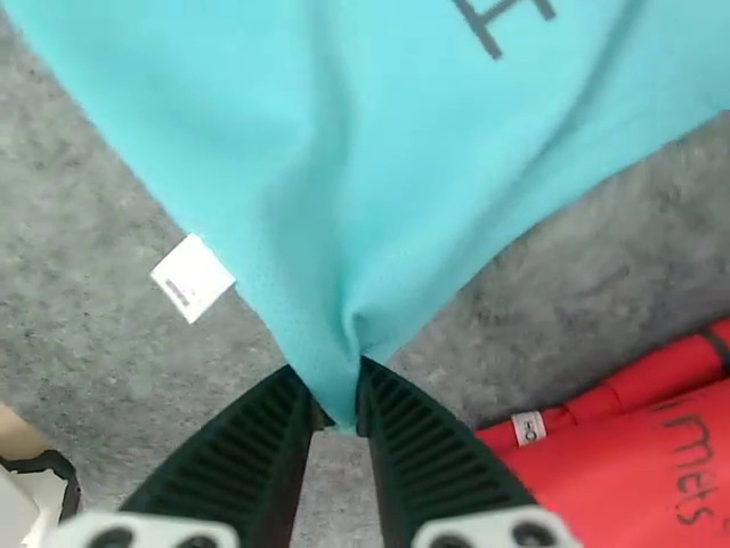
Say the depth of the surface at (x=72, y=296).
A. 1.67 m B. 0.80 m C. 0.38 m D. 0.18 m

D

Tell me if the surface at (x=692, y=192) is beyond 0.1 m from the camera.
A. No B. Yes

B

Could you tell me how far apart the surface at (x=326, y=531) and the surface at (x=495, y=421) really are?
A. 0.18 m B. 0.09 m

B

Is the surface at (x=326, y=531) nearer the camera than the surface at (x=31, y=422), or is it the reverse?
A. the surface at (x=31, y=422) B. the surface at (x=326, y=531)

A

